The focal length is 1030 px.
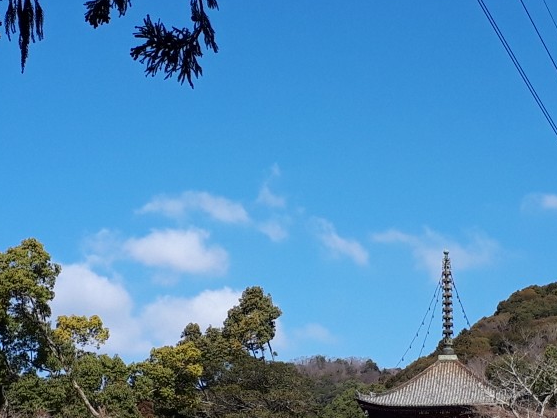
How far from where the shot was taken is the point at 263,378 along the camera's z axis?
2479 cm

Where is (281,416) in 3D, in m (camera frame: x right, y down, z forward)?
(0.07, 4.83, 23.78)

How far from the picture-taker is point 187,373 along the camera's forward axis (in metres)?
24.7

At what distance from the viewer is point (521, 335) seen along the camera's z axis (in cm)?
3756

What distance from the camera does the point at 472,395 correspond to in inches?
1011

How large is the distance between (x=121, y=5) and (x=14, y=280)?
69.8 ft

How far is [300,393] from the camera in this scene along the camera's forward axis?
24589 mm

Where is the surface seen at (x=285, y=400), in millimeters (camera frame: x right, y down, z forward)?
(166, 4508, 24063)

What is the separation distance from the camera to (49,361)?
2366 cm

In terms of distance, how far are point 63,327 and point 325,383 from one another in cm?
2489

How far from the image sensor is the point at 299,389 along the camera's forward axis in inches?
976

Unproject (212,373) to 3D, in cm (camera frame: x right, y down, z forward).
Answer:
(-171, 428, 2668)

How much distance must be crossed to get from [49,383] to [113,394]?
1445 millimetres

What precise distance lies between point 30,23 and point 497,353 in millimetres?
34920

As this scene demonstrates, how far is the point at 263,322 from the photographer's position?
31.4 m

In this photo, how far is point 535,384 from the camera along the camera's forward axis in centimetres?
2086
